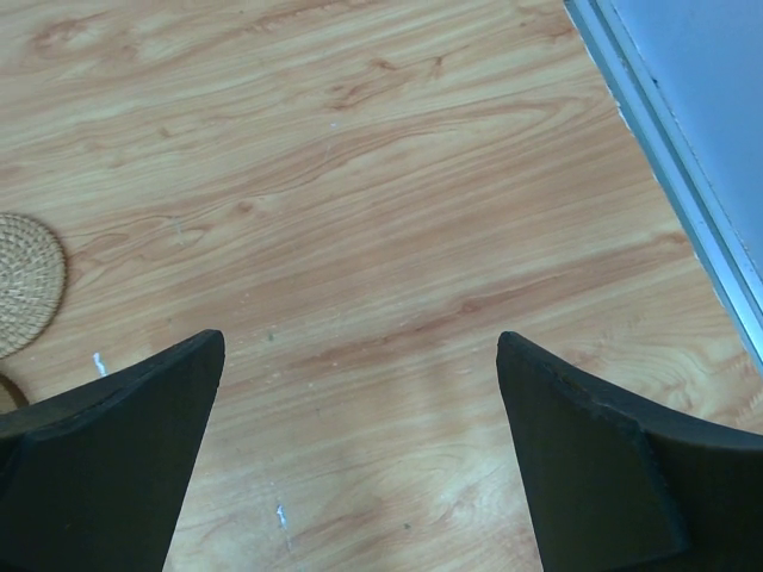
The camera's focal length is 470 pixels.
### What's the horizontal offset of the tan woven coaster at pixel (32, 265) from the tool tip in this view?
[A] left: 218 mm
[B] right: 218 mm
[A] left: 218 mm

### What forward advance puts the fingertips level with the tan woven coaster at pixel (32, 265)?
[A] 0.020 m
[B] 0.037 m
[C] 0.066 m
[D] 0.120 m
[D] 0.120 m

